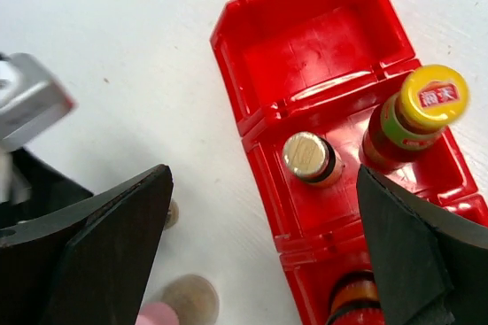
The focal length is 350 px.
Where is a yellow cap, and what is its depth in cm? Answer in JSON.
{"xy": [434, 93], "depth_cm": 17.6}
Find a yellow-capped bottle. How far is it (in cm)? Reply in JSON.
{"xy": [424, 111], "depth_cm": 17.6}
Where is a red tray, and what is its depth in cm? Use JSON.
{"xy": [312, 49], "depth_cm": 39.3}
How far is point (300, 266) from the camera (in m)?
0.31
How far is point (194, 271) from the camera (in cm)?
38.0
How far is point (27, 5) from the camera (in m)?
0.49
